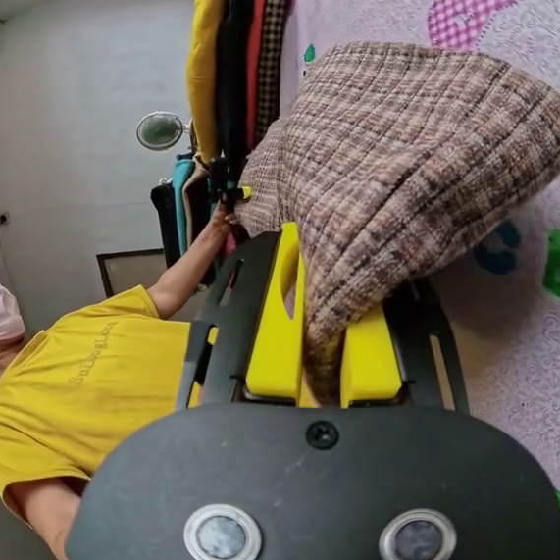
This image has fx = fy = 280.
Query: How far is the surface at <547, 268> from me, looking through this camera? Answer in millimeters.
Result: Around 113 mm.
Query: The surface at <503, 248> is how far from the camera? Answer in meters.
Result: Looks like 0.144 m.
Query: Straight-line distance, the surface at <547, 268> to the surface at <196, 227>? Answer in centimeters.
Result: Straight line: 96.2 cm.
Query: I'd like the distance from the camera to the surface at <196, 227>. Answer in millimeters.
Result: Approximately 942 mm.
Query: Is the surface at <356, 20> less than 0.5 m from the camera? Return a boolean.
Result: True
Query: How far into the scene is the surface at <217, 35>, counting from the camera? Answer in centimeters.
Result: About 53.4 cm from the camera.
